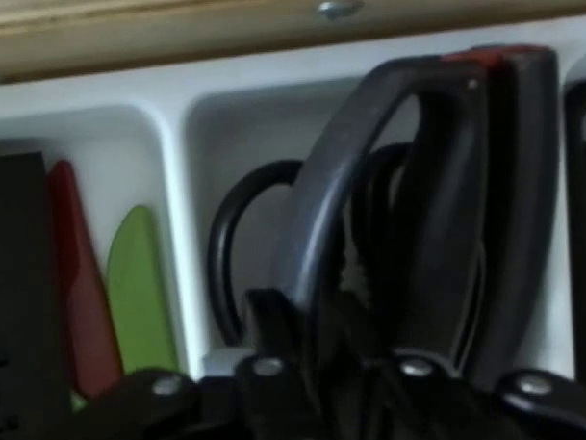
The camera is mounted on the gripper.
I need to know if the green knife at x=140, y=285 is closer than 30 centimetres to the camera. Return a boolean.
True
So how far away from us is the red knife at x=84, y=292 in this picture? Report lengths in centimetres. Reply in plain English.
Along the camera's viewing axis, the red knife at x=84, y=292 is 20.7 centimetres out.
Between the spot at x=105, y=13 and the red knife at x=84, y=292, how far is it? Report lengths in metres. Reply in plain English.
The vector from the red knife at x=84, y=292 to the spot at x=105, y=13 has a length of 0.096 metres.
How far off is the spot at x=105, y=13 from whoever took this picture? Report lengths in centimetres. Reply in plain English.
The estimated depth of the spot at x=105, y=13 from the camera is 13.8 centimetres.
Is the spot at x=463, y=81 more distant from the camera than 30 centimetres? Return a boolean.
False
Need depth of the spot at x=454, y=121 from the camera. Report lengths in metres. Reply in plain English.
From where the picture was taken, the spot at x=454, y=121 is about 0.162 metres away.
